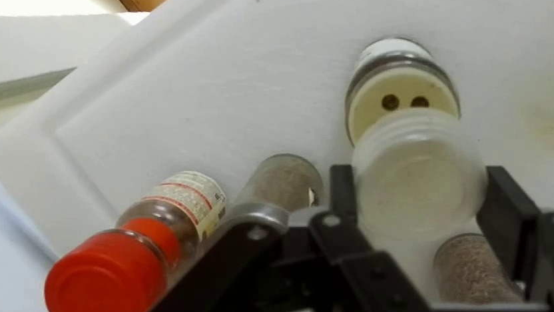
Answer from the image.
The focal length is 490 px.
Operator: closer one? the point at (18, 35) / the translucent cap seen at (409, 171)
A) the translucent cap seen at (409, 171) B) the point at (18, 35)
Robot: A
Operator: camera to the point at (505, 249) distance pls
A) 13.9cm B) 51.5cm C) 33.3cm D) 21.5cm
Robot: A
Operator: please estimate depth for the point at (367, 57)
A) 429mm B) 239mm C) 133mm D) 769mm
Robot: B
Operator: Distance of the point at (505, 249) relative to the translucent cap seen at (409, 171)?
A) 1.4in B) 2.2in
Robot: A
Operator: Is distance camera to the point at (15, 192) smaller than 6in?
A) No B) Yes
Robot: A
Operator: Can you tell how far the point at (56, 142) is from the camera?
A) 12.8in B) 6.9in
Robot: A
